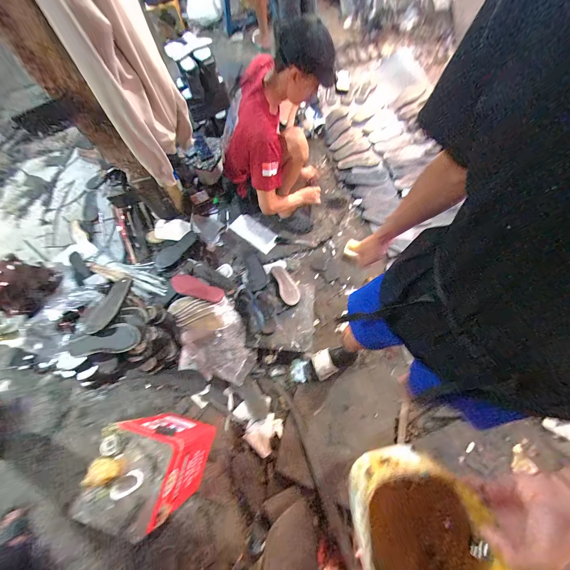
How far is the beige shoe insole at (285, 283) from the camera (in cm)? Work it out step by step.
Edges: (276, 265), (295, 305)
True span ≈ 22.4 cm
Span in pixels = sqrt((295 - 276)^2 + (305 - 265)^2) = 44 px
Focal length ≈ 260 px
Depth = focal length * true span / span in pixels = 260 * 22.4 / 44 = 132.4 cm
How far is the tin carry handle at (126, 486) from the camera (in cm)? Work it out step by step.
Edges: (109, 496), (143, 473)
True span ≈ 11.6 cm
Span in pixels = sqrt((143 - 109)^2 + (496 - 473)^2) = 41 px
Depth = focal length * true span / span in pixels = 260 * 11.6 / 41 = 73.6 cm
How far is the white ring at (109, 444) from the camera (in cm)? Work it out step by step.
Edges: (99, 446), (122, 446)
True span ≈ 6.9 cm
Span in pixels = 122 - 99 = 23 px
Depth = focal length * true span / span in pixels = 260 * 6.9 / 23 = 78.0 cm
